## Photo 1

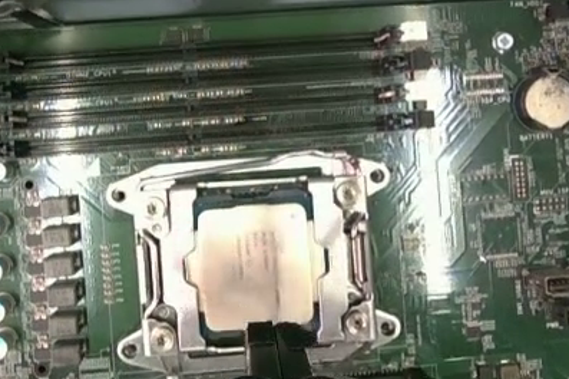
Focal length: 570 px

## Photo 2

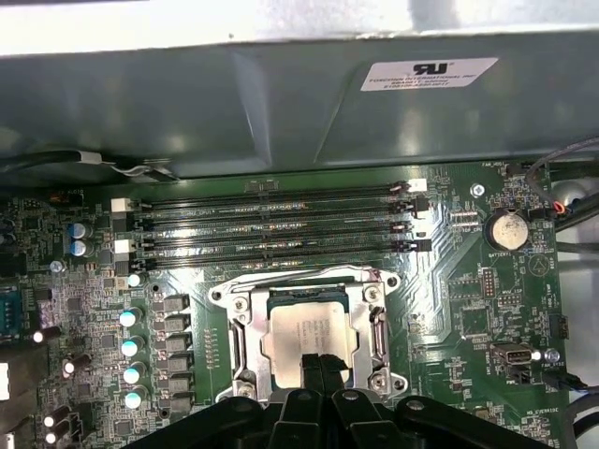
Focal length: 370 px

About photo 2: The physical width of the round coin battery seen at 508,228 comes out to 2.3 centimeters.
